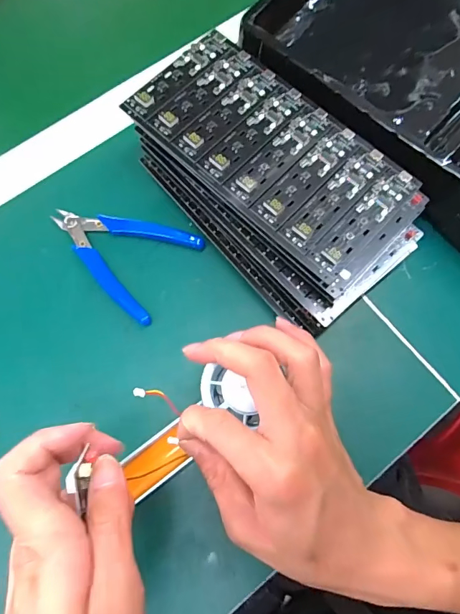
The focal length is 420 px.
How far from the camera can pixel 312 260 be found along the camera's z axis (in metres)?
0.270

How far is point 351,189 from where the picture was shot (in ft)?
0.933

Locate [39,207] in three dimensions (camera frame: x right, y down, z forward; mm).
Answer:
(-157, -82, 345)

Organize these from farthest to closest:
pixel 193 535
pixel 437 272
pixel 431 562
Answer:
pixel 437 272 → pixel 193 535 → pixel 431 562

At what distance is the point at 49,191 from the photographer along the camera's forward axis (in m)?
0.348

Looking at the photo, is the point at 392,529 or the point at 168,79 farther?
the point at 168,79

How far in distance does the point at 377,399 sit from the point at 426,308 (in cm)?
8.8

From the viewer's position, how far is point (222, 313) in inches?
12.82

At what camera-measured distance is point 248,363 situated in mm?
221

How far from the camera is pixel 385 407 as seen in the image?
301 mm

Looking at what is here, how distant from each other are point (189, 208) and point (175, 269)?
0.050 m

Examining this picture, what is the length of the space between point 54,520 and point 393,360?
0.244 meters

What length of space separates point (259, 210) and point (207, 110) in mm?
88

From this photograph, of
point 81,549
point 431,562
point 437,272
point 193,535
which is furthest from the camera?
point 437,272

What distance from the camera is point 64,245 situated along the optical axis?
33.6 cm

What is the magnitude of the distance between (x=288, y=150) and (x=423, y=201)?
3.95 inches

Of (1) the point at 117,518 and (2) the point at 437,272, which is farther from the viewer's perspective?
(2) the point at 437,272

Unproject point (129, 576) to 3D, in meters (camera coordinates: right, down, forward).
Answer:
(-0.044, 0.117, 0.181)

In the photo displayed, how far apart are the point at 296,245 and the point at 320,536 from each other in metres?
0.167

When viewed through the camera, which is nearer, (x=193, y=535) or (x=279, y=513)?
(x=279, y=513)

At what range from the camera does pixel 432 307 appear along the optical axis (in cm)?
33.3

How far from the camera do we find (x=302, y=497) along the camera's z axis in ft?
0.655

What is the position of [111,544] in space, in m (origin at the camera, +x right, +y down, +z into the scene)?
(-0.052, 0.104, 0.184)
